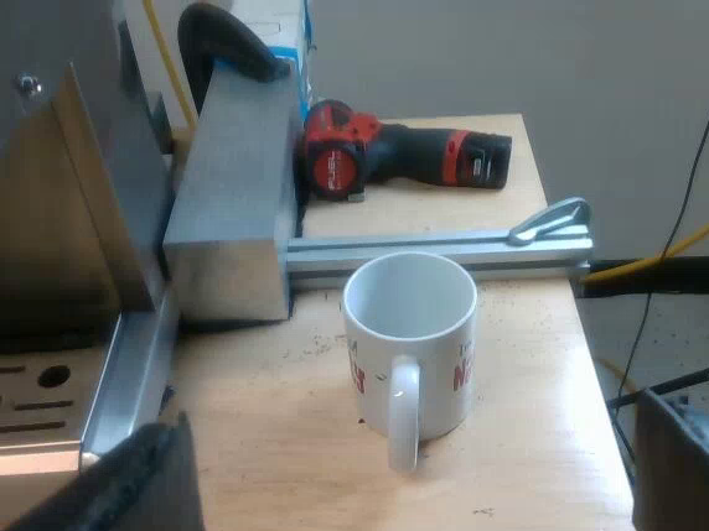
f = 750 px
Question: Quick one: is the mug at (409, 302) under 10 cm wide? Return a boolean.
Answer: True

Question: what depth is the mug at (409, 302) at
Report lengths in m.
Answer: 0.494 m.

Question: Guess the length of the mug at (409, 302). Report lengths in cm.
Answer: 13.6 cm.

